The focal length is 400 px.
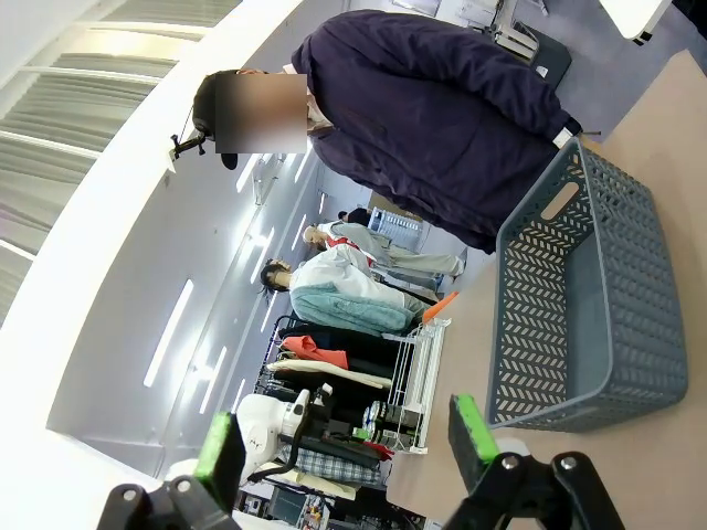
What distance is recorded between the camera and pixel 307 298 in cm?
206.5

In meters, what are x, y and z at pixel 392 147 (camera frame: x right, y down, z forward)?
(0.075, -0.246, 0.755)

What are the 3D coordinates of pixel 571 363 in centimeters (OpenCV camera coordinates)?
(30.1, 12.6, 48.9)

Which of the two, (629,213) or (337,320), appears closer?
(629,213)

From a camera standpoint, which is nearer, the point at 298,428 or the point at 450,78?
the point at 450,78

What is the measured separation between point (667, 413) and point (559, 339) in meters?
0.221

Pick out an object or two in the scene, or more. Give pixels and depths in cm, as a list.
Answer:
- basket [586, 299]: 50.8 cm

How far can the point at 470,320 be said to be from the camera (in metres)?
0.966

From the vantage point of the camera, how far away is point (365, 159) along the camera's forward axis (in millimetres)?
824

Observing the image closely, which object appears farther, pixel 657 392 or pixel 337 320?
pixel 337 320

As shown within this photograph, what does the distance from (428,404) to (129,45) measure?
3600 millimetres

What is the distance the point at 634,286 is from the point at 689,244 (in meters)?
0.117

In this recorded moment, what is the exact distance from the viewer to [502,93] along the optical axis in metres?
0.609

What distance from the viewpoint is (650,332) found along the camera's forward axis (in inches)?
11.38

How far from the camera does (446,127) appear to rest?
69.6 centimetres

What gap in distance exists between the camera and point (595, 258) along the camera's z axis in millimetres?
508

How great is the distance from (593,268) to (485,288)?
439mm

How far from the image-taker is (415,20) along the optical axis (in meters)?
0.635
